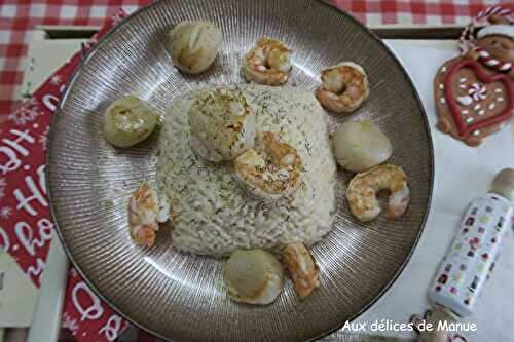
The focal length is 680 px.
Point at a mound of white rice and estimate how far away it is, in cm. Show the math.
Location: (225, 199)
Edge pixels: (174, 207), (330, 150)
Size in the image = √((330 - 174)² + (207 - 150)²) = 166 px
True size ≈ 11.0 cm
Distance from the camera = focal length · true size / size in the image = 680 · 11.0 / 166 = 45.1 cm
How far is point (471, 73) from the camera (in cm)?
51.5
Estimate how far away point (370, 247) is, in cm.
44.3
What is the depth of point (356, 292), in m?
0.426
